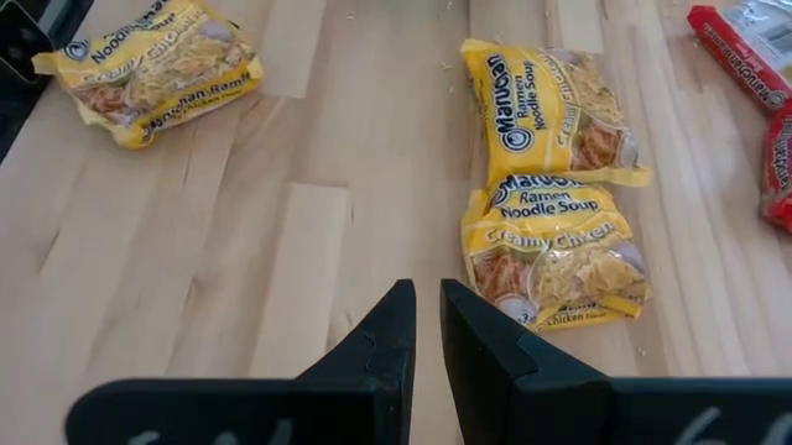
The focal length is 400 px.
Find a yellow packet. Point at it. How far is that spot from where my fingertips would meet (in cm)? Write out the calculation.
Where the fingertips would meet: pixel (432, 294), depth ≈ 10.9 cm
Yellow packet: pixel (152, 74), depth ≈ 27.5 cm
Forward = object depth - fingertip depth = 27.5 - 10.9 = 16.6 cm
Right of the fingertips ≈ -17.6 cm
Down from the fingertips ≈ -12.3 cm
Straight-line distance = √(forward² + right² + down²) = √(16.6² + (-17.6)² + (-12.3)²) = 27.1 cm
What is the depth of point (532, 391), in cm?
5.6
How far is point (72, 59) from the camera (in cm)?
28.3
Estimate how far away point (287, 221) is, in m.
0.28
